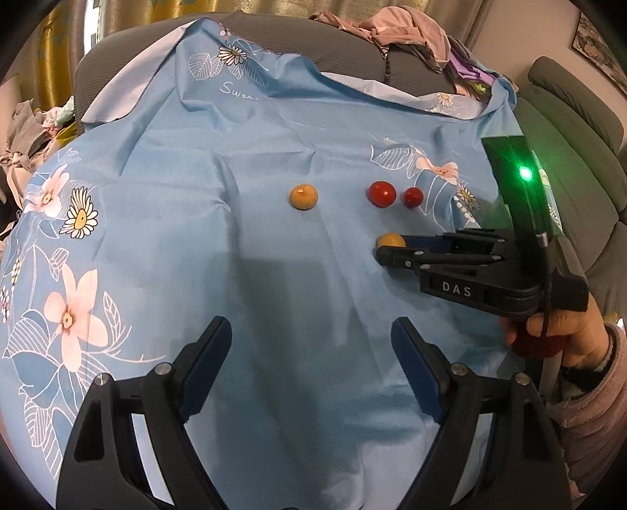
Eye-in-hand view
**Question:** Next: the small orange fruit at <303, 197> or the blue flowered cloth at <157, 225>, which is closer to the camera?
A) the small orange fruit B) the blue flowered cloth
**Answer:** B) the blue flowered cloth

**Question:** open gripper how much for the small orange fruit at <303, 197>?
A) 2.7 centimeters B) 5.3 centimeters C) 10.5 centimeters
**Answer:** A) 2.7 centimeters

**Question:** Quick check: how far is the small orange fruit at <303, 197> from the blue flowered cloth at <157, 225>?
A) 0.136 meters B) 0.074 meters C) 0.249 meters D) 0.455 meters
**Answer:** A) 0.136 meters

